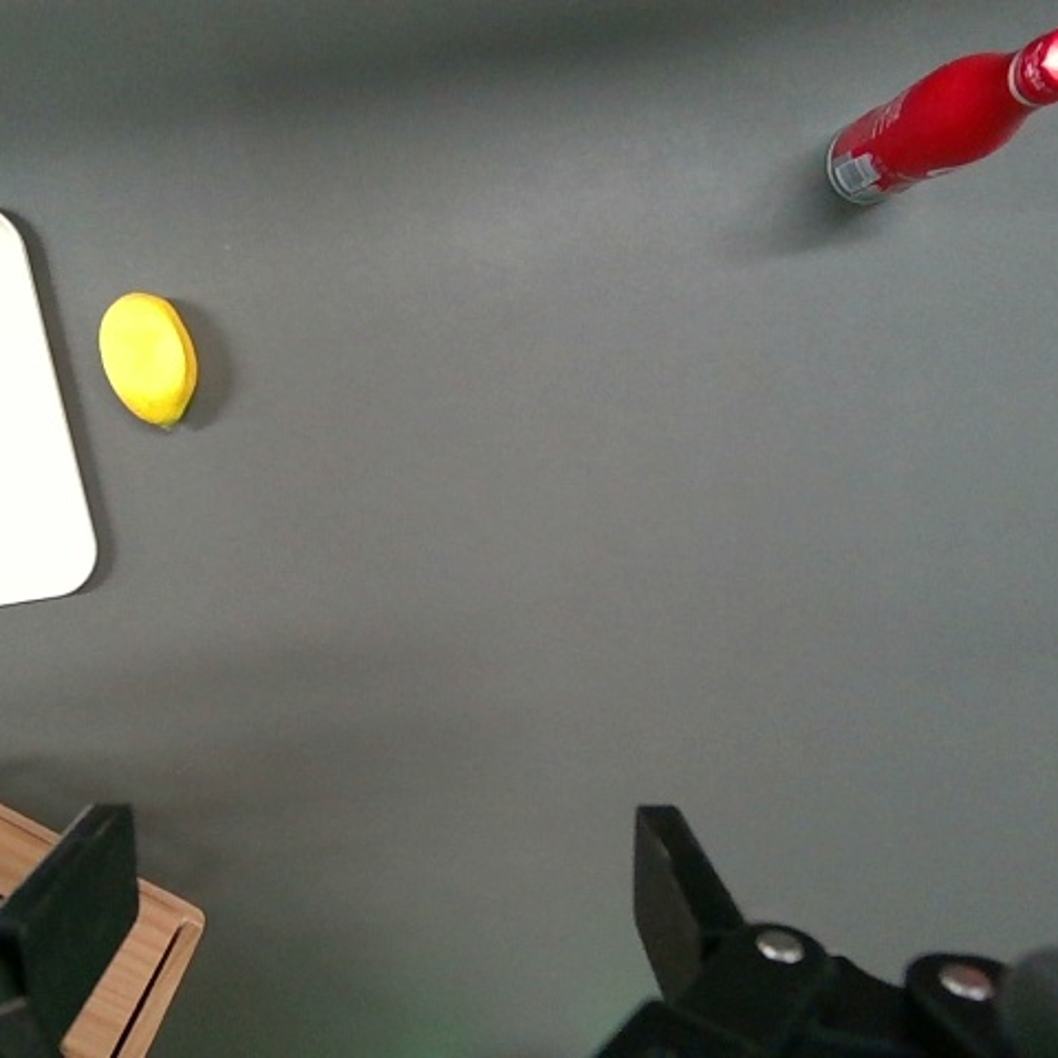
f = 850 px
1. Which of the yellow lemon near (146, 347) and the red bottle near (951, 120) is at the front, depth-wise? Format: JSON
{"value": "red bottle"}
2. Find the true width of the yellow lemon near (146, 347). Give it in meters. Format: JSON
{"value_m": 0.057}
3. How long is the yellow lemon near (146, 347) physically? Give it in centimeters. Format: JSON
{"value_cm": 8.3}
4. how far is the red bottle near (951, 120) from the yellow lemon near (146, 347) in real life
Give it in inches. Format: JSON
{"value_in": 18.2}
